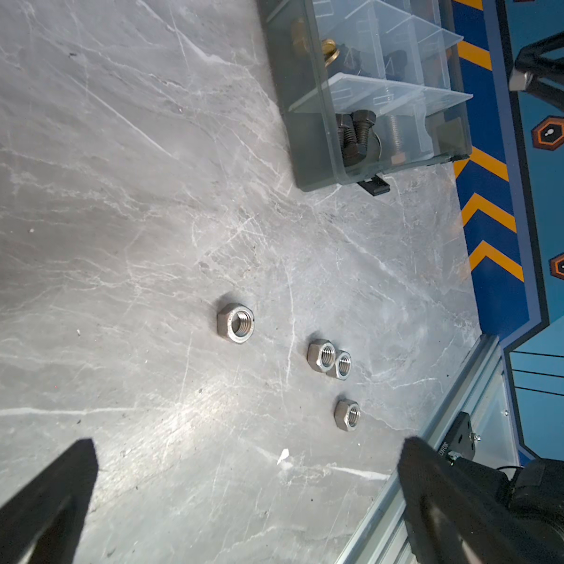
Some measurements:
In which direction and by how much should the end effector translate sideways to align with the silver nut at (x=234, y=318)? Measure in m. 0.012 meters left
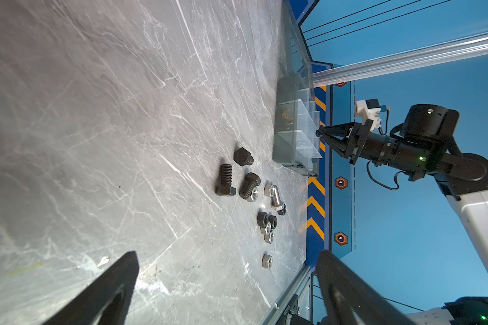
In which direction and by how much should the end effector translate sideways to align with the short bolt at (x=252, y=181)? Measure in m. 0.039 meters right
